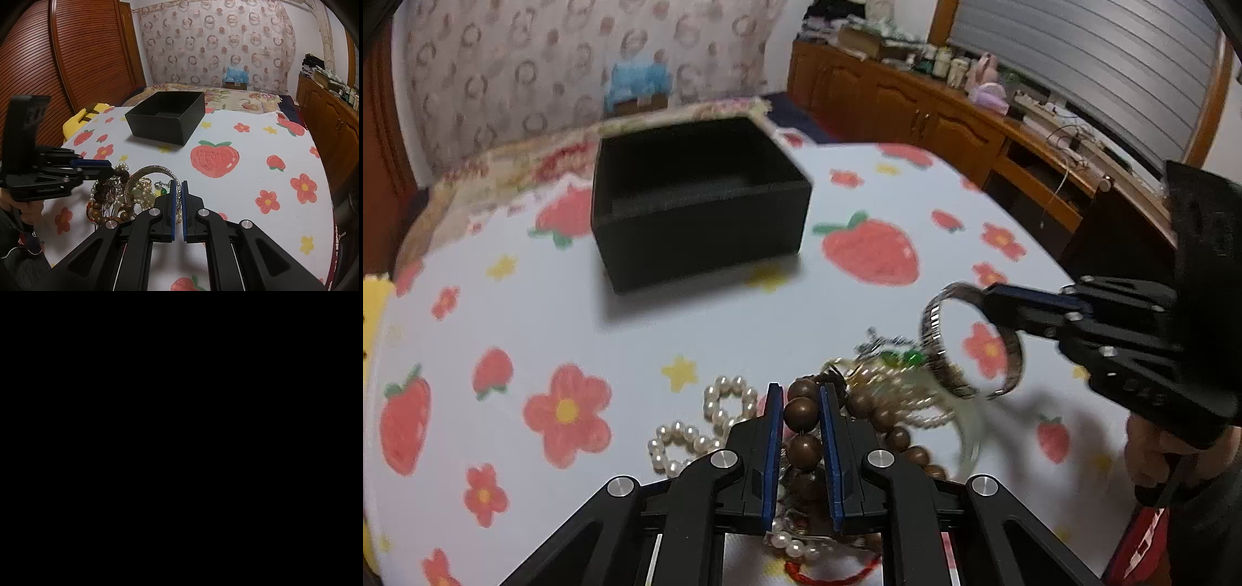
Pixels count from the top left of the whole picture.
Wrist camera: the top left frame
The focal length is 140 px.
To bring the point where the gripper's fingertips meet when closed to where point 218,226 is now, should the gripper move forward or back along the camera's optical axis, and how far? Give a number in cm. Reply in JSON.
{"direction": "back", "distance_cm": 6.4}

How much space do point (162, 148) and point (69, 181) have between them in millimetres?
172

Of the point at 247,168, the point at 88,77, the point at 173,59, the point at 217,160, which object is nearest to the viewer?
the point at 247,168

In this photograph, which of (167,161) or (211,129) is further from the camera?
(211,129)

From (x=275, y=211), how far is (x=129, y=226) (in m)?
0.165

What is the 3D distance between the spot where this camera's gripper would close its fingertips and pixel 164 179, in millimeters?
73

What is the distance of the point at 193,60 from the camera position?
5.652 ft

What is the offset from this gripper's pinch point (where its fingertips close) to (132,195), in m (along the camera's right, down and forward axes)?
(-0.055, 0.015, 0.018)

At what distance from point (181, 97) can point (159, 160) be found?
172 millimetres

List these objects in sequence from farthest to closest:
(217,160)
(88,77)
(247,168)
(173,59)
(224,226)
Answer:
(173,59) → (88,77) → (217,160) → (247,168) → (224,226)

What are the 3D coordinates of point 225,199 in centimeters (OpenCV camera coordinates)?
(5.8, 6.2, 15.9)

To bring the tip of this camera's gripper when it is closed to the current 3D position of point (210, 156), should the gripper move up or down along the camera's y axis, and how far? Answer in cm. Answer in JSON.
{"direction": "up", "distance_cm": 2.8}

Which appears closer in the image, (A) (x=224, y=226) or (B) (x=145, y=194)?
(A) (x=224, y=226)

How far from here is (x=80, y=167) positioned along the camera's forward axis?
135 mm

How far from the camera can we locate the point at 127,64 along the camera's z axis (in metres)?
1.110

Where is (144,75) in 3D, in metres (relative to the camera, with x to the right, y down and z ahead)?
(-0.600, -1.318, 2.094)

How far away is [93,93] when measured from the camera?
2.830ft

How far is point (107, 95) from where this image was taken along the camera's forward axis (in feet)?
3.290

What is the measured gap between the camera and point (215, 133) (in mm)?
259

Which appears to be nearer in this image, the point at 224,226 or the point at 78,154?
the point at 224,226

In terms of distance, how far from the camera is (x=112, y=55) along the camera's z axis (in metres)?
0.902

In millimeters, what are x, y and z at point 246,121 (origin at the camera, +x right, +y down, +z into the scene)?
(150, -66, 276)

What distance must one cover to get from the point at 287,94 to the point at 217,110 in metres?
1.984

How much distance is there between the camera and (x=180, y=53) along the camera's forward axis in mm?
1705

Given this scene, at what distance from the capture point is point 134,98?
1.148m

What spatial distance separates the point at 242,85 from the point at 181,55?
998mm

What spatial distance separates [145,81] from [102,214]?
2.441 metres
